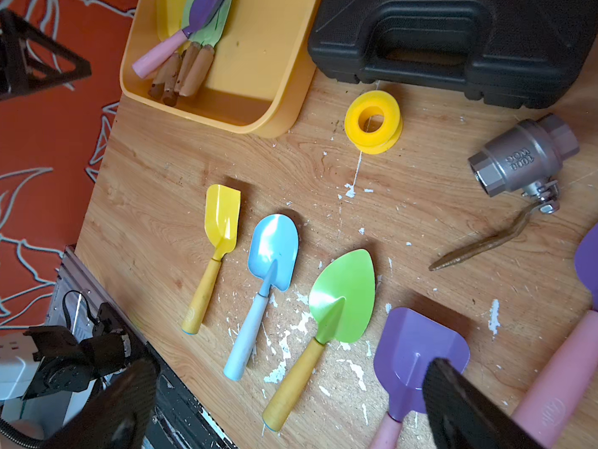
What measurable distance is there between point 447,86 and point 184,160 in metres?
0.400

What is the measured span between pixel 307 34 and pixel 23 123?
1.922 feet

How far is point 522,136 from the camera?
226mm

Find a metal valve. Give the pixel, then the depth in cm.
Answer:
(521, 159), 22.6 cm

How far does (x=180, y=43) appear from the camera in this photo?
0.463 meters

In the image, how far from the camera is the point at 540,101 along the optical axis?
0.781 feet

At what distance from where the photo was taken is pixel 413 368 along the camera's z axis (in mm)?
287

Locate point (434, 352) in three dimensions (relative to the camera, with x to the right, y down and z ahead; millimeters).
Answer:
(125, 110, 272)

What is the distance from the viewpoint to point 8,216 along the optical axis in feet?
1.824

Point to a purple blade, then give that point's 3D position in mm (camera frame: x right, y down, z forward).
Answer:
(206, 0), at (-151, -341, 445)

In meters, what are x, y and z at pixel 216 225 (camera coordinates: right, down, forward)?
(-0.122, 0.001, 0.412)

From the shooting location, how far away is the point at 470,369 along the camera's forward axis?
26.9 centimetres

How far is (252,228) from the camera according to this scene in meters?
0.400

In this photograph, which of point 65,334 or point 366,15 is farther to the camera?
point 65,334

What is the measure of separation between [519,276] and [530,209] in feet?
0.183

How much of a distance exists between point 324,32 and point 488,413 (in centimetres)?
31.8

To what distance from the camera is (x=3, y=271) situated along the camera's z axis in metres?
0.583

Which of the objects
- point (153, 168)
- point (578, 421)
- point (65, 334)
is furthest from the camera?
point (153, 168)
